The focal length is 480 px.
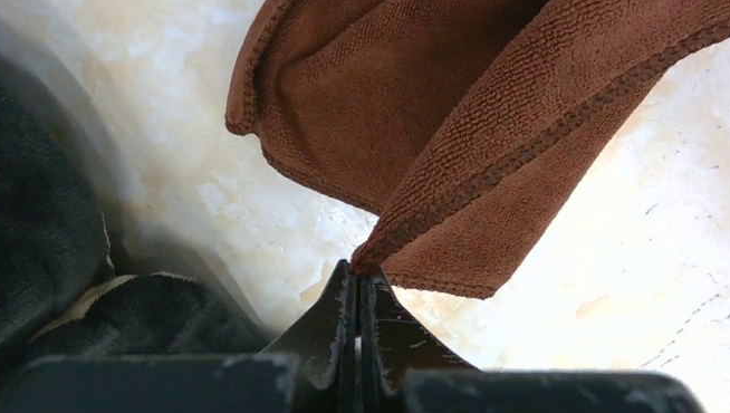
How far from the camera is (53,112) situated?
0.25 m

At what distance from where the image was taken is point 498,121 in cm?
12.7

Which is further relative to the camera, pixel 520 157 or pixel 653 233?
pixel 653 233

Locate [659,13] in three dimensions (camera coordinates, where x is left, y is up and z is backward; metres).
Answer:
(-0.078, 0.051, -0.128)

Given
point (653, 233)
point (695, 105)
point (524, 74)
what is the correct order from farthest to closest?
1. point (653, 233)
2. point (695, 105)
3. point (524, 74)

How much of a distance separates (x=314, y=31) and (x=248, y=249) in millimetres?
118

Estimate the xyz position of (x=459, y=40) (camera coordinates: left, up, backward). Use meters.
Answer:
(-0.036, 0.063, -0.184)

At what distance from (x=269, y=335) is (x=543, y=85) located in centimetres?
21.0

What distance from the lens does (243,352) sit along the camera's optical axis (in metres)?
0.26

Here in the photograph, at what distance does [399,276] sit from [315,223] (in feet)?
0.26

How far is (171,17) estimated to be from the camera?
0.21 meters

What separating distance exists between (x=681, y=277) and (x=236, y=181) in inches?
8.18

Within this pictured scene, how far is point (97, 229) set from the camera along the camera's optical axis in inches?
8.85

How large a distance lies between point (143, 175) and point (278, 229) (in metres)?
0.08

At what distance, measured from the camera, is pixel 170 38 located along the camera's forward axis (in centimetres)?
21.6

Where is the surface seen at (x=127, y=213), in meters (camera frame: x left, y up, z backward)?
(0.131, -0.004, -0.263)

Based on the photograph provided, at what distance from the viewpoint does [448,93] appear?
0.646 ft

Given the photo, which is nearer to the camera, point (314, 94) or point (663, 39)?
point (663, 39)

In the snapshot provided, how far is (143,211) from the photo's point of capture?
0.852 ft

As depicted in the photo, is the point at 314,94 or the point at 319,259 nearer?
the point at 314,94

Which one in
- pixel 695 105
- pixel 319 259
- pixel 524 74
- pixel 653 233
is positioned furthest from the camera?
pixel 319 259

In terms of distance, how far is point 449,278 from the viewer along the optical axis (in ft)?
0.59

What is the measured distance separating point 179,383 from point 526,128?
0.12m
